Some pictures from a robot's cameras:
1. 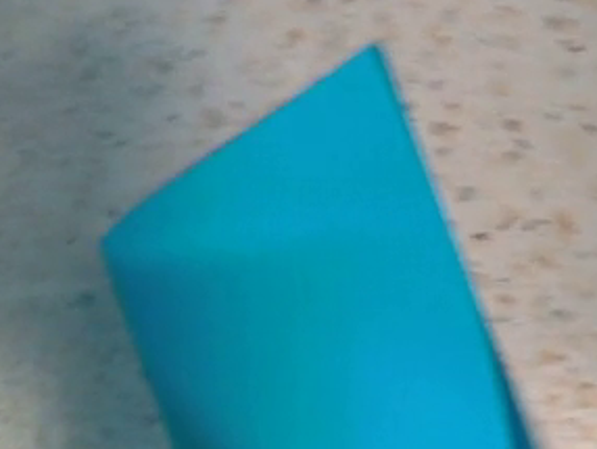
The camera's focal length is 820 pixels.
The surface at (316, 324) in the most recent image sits 174 mm from the camera.
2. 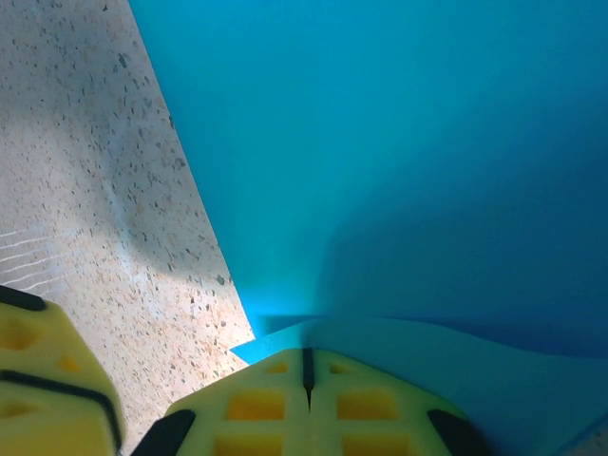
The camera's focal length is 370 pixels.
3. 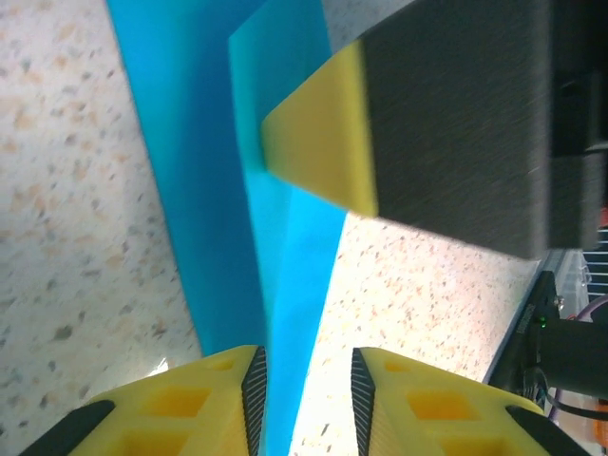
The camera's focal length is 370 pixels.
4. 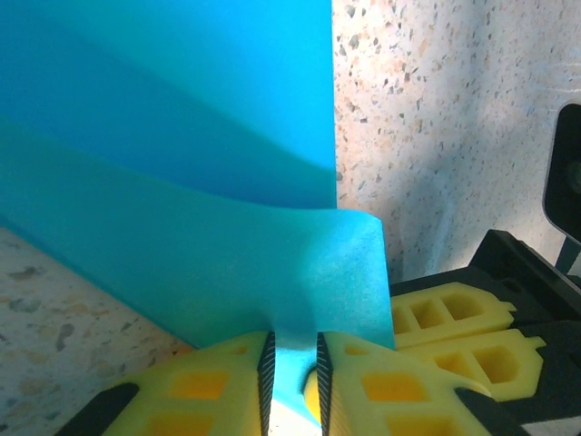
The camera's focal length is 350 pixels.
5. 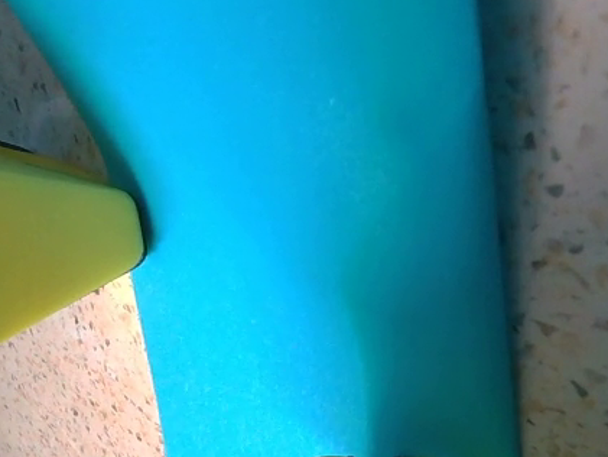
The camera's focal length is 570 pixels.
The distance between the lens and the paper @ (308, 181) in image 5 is 81 mm.
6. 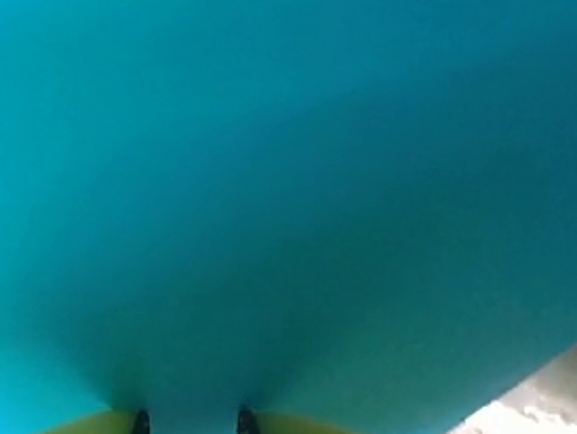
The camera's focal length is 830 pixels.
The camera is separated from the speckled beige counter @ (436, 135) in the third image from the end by 135 mm.
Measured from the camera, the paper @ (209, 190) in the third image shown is 117 mm away.
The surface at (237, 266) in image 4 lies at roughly 75 mm from the camera.
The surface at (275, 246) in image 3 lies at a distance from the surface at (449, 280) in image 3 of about 156 mm.
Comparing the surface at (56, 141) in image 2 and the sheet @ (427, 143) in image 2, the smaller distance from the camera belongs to the sheet @ (427, 143) in image 2.
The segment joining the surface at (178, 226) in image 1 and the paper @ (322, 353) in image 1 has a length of 52 mm.
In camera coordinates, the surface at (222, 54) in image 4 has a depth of 66 mm.
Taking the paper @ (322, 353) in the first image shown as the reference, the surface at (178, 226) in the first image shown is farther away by 30 mm.
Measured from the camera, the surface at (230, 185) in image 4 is 76 mm away.
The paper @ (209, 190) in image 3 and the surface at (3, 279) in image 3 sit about 56 mm from each other.
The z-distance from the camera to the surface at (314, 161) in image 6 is 89 mm.
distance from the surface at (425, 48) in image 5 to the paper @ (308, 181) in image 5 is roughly 27 mm
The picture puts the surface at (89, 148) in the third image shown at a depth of 96 mm.
